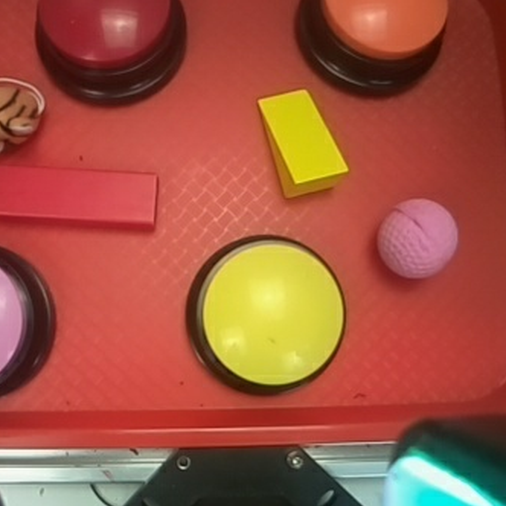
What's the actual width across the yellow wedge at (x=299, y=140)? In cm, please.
I'd put it at 3.3 centimetres.
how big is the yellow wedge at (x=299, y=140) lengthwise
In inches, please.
My estimate is 2.4 inches.
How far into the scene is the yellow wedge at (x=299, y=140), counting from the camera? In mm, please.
275 millimetres or so.
